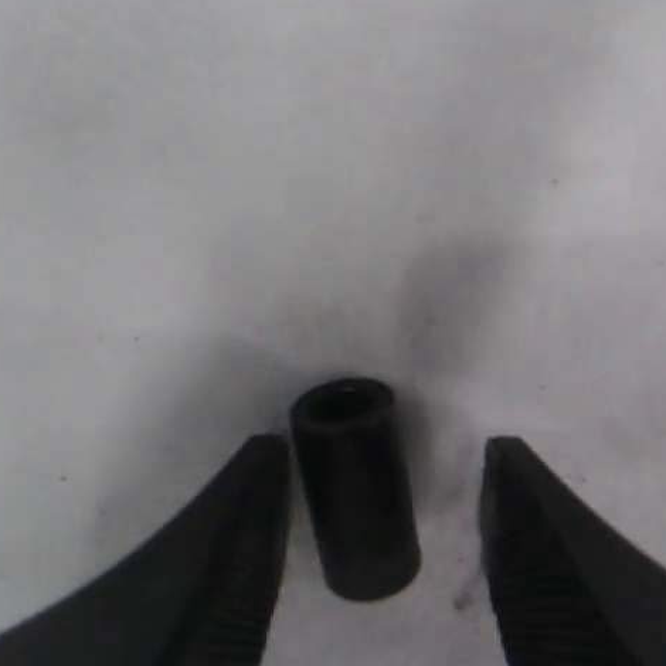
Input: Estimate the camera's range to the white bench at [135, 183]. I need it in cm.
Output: About 11.2 centimeters
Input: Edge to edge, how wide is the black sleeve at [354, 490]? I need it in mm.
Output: About 18 millimeters
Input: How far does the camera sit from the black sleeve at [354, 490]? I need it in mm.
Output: About 111 millimeters
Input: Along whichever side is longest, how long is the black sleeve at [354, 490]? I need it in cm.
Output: About 3.8 centimeters
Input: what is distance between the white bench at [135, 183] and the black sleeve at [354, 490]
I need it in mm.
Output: About 61 millimeters
